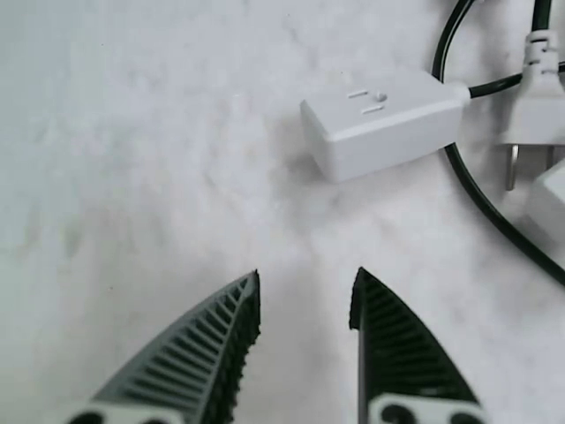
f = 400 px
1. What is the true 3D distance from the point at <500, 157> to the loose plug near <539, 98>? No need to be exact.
0.02 m
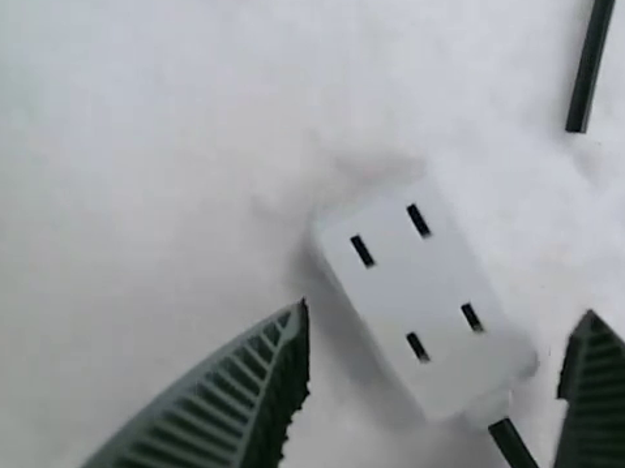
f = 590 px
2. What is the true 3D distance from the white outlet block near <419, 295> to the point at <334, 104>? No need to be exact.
0.04 m
